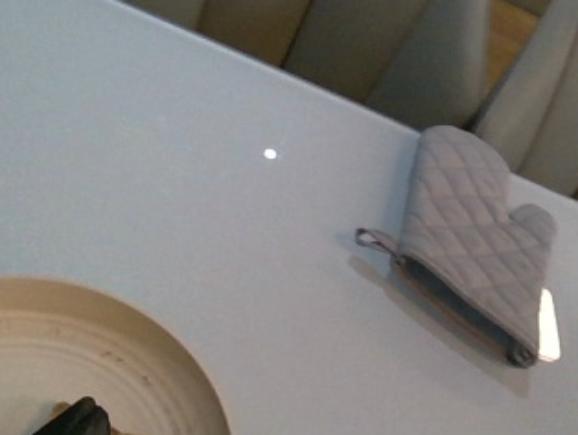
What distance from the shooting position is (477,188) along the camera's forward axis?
68.5 cm

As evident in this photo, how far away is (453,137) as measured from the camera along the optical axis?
73.7 centimetres

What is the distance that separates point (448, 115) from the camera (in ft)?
2.790

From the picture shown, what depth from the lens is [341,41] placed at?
896 mm

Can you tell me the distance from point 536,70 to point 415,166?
0.867ft

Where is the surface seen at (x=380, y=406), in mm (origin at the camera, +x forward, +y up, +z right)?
(497, -130, 63)

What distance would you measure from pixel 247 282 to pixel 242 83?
0.883 ft

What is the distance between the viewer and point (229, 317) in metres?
0.507

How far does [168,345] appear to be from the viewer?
0.442 m

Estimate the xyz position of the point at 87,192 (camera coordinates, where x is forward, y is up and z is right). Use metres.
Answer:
(0.550, 0.017, -0.147)

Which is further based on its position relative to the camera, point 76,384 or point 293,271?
point 293,271

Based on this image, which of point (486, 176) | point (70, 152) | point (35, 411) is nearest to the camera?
point (35, 411)

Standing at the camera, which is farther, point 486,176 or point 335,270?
point 486,176

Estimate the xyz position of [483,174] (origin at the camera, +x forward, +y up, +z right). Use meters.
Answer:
(0.710, 0.042, 0.189)

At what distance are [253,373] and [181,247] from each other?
0.377 ft

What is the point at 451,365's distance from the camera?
0.548 meters

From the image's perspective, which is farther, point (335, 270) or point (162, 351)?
point (335, 270)

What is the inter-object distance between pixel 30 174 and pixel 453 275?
325 millimetres

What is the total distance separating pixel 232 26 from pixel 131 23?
184 mm

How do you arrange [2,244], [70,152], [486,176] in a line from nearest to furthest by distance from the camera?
[2,244] < [70,152] < [486,176]

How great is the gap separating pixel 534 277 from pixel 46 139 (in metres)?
0.413

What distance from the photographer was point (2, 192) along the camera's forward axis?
52.0 cm

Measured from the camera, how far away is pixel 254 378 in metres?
0.477
